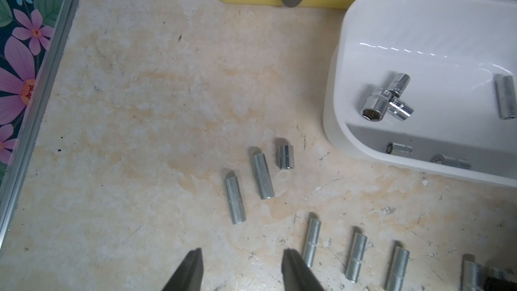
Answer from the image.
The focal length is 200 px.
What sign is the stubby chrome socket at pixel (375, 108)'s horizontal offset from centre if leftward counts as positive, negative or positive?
negative
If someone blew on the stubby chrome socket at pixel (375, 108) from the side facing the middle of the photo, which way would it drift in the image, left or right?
right
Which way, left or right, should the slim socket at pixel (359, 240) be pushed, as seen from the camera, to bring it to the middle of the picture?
left
